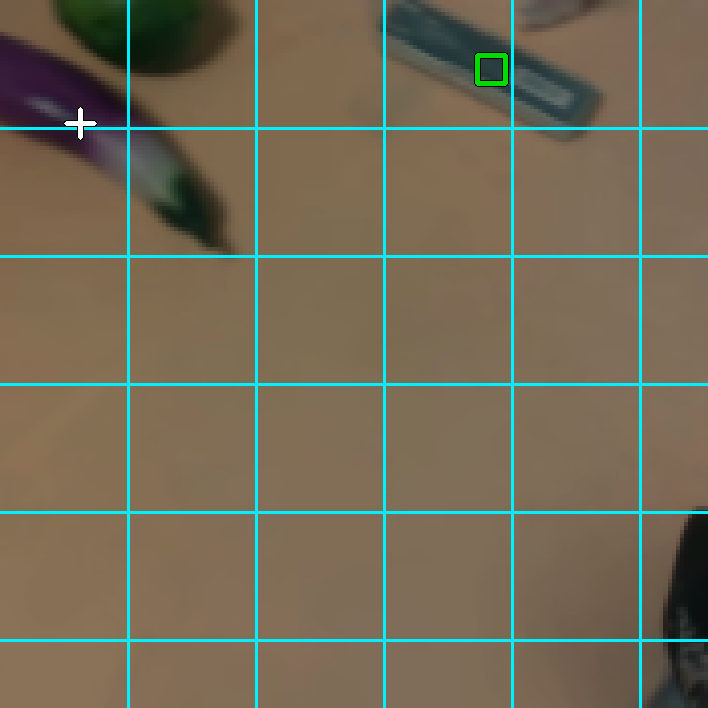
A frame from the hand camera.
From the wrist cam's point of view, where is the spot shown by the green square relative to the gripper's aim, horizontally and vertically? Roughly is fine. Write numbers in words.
right: eleven centimetres; up: three centimetres
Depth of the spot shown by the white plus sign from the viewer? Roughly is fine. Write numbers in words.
forty-seven centimetres
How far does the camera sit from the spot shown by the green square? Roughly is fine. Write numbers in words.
forty-eight centimetres
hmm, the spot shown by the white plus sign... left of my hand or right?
left
